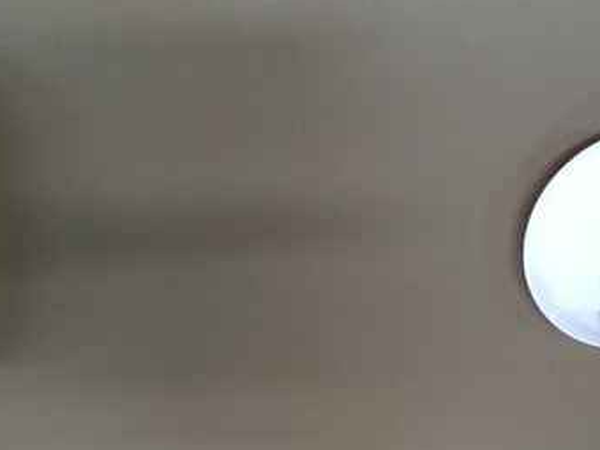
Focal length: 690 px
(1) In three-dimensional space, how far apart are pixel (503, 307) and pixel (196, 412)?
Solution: 28.6 centimeters
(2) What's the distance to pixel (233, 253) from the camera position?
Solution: 56.2 centimeters
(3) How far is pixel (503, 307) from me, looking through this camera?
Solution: 55.2 centimeters
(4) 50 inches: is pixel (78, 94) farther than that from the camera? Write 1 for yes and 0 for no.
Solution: 0
